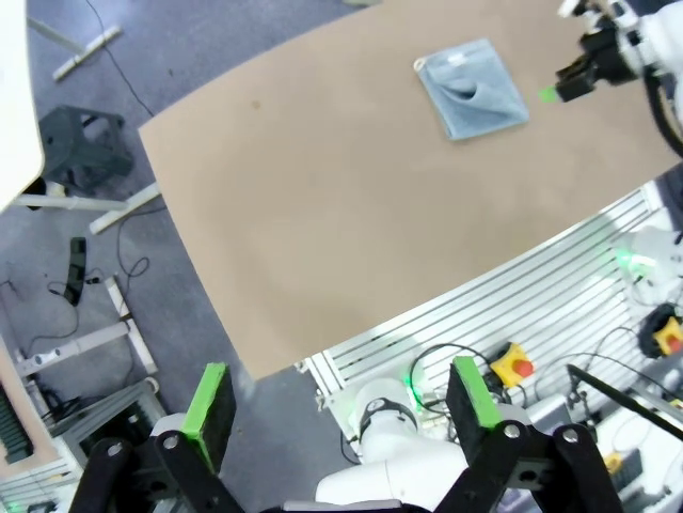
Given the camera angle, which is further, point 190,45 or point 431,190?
point 190,45

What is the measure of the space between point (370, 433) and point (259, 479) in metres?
1.396

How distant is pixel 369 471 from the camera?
1.758 feet

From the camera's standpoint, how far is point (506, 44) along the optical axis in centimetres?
68.3

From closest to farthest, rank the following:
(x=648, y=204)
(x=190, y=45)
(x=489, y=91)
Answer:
(x=489, y=91) < (x=648, y=204) < (x=190, y=45)

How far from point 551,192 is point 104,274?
6.359 feet

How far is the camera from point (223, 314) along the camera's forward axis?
755mm

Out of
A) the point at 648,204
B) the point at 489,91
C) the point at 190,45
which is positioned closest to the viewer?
the point at 489,91

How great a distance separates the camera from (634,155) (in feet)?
2.230

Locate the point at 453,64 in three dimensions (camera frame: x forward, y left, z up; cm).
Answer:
(69.2, -22.9, 40.3)

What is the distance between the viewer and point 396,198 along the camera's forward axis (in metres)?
0.720

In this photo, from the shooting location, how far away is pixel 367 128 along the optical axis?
0.714 meters

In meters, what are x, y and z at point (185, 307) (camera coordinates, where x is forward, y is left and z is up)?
(1.713, 0.727, -0.203)

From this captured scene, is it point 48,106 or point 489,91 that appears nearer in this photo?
point 489,91

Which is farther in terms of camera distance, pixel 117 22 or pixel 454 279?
pixel 117 22

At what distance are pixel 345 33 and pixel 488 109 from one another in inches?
12.99

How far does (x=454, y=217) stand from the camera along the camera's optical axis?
2.350ft

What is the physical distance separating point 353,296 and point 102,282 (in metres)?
1.587

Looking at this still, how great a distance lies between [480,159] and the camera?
2.314 feet

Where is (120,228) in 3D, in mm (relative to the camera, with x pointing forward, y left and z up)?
(1707, 1092, 177)

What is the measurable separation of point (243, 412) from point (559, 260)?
1499 mm

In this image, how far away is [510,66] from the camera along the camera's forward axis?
0.687 m

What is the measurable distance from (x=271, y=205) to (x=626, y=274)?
0.900 m
